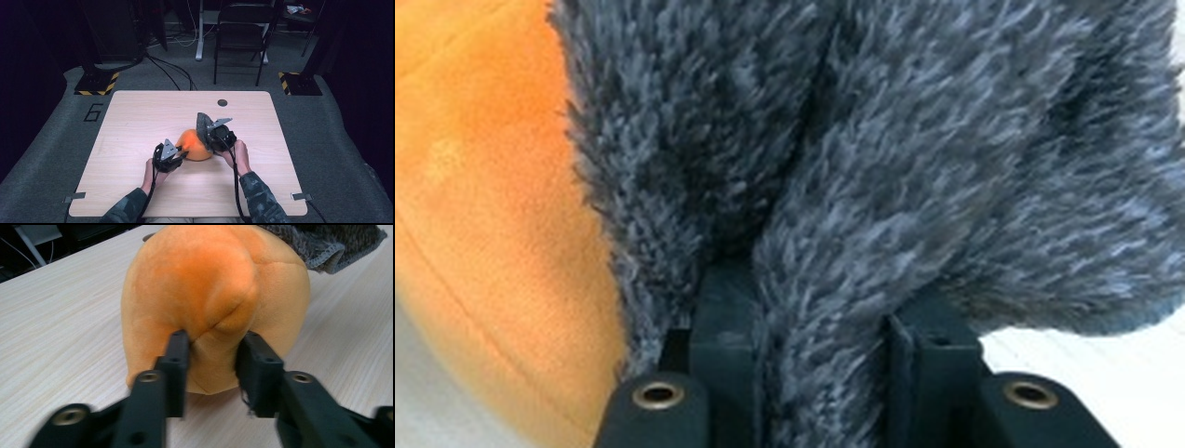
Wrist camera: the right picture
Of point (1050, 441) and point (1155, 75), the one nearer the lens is point (1050, 441).
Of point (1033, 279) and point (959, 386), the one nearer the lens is point (959, 386).
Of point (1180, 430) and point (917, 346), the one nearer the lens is point (917, 346).
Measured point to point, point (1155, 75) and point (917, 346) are 6 cm apart.
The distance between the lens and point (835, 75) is 8 cm.
